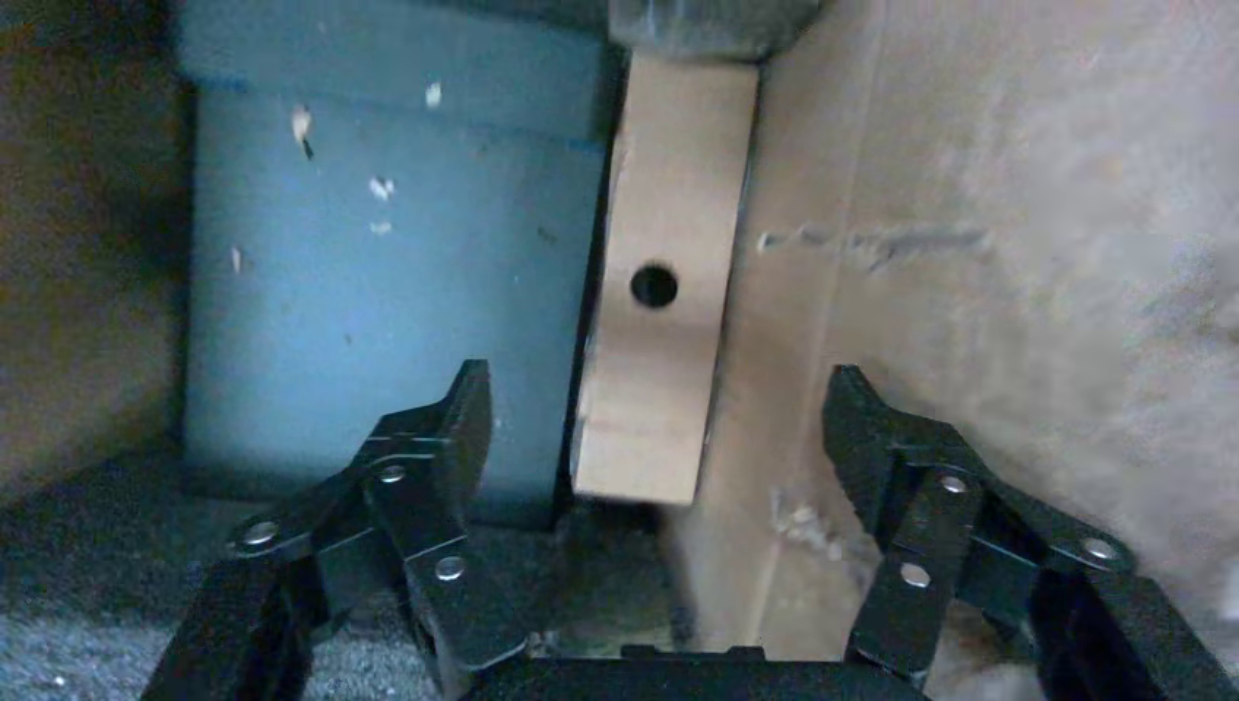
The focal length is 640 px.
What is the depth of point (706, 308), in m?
0.264
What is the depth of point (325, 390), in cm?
31.5
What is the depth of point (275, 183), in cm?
29.2
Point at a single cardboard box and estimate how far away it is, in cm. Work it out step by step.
Position in the image: (661, 291)
Edge pixels: (632, 500), (692, 63)
Size in pixels = √((692 - 632)² + (500 - 63)²) = 441 px
True size ≈ 18.0 cm
Distance from the camera = focal length × true size / size in pixels = 640 × 18.0 / 441 = 26.1 cm
